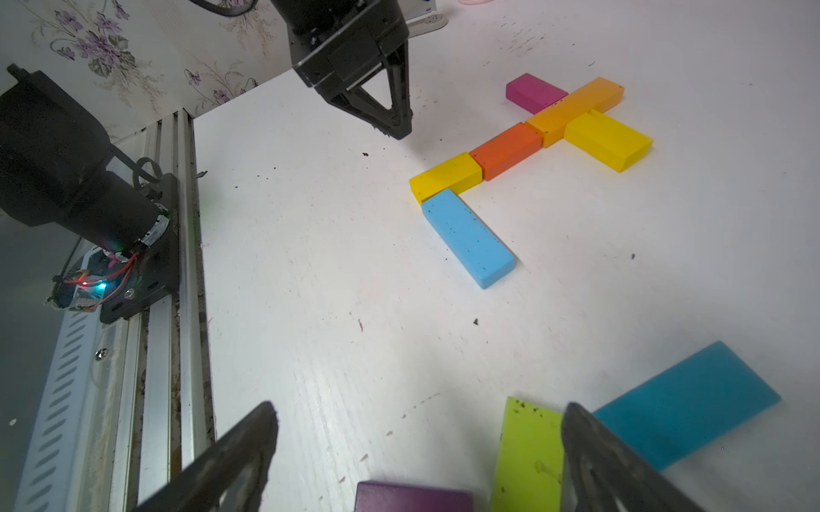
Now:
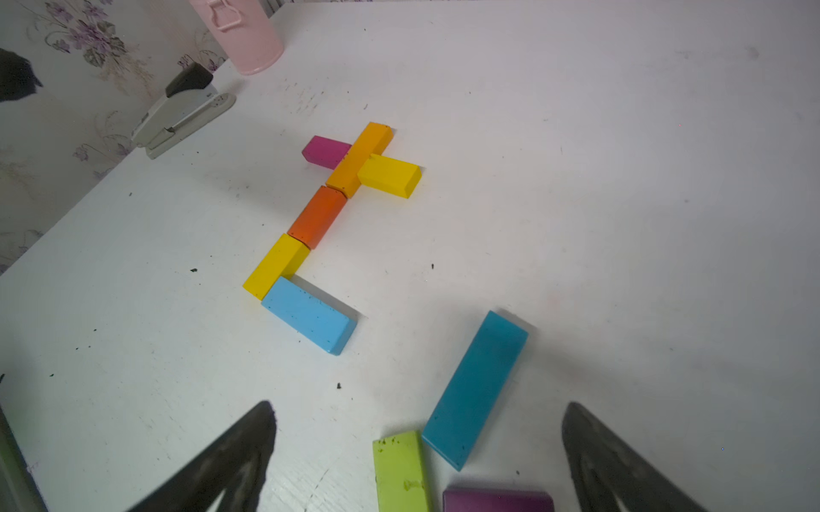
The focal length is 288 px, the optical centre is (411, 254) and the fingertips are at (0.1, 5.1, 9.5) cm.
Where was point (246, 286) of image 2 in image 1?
[411, 182]
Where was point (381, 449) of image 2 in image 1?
[517, 410]
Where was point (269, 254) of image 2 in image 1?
[444, 164]
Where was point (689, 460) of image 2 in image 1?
out of view
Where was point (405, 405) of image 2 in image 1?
[550, 383]
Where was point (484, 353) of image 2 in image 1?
[694, 387]
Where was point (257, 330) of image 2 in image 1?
[407, 228]
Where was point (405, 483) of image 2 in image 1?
[537, 463]
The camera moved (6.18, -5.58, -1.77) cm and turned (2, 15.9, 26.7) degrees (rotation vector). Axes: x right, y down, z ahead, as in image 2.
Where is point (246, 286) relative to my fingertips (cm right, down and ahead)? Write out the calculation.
Match in image 1: (411, 182)
Lens distortion: small, but non-square pixels can throw off triangulation
Depth by eye ~ 26.8 cm
Right of the camera ~ -15.4 cm
Down from the camera ~ 2.8 cm
From the fingertips = (right, down, depth) - fingertips = (-15.4, 2.8, 26.8) - (0.1, 5.1, 9.5) = (-15.5, -2.3, 17.3) cm
Between the fingers? no
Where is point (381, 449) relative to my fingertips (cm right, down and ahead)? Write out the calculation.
Match in image 1: (517, 410)
Lens distortion: small
Corrected for the turn = (517, 410) rotated by (-2, -15.9, -26.7) degrees = (492, 366)
Shift in x = 492 - 381 = 111 px
Pixels from centre = 492 - 411 = 81 px
Depth = (focal length * move right - pixels from centre * move ahead) / shift = (288 * 6.18 - 81 * (-1.77)) / 111 = (1779.84 - (-143.37)) / 111 = 1923.21 / 111 = 17.3 cm
Right of the camera ~ -1.8 cm
Down from the camera ~ 11.0 cm
From the fingertips = (right, down, depth) - fingertips = (-1.8, 11.0, 17.3) - (0.1, 5.1, 9.5) = (-1.9, 5.9, 7.8) cm
Between the fingers? no
